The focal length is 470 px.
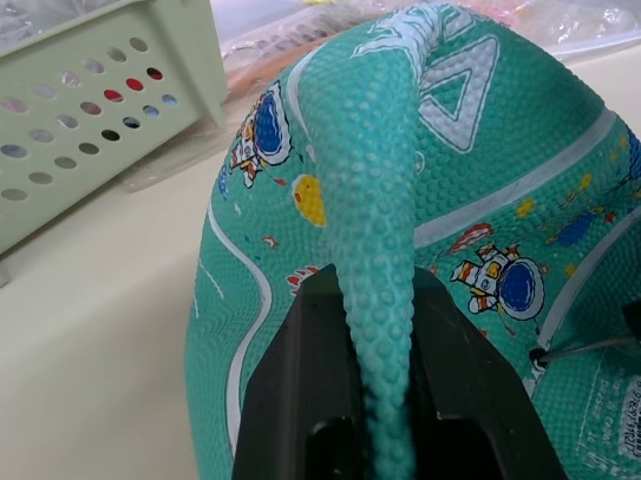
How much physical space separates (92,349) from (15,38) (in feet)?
0.629

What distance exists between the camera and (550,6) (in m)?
0.495

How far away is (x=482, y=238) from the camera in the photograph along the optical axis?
12.2 centimetres

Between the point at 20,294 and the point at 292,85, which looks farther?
the point at 20,294

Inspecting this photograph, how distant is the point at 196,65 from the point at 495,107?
0.287m

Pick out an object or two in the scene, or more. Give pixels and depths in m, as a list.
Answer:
- ball [459, 185]: 0.108 m

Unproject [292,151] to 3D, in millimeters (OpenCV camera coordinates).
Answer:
(-7, -20, 107)

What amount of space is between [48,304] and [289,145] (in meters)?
0.219

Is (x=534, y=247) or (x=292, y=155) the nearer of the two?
(x=292, y=155)

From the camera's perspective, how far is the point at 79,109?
0.281 metres

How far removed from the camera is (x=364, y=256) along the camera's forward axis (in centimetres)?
6.3

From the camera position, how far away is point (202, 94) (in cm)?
35.4

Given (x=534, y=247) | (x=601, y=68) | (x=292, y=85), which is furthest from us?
(x=601, y=68)

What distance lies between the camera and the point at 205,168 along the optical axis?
1.155 feet

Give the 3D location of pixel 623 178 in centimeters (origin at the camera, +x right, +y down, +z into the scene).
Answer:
(9.0, -1.8, 13.7)

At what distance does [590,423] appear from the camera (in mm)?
128

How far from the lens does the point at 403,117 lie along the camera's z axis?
71 mm

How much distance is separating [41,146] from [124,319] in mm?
115
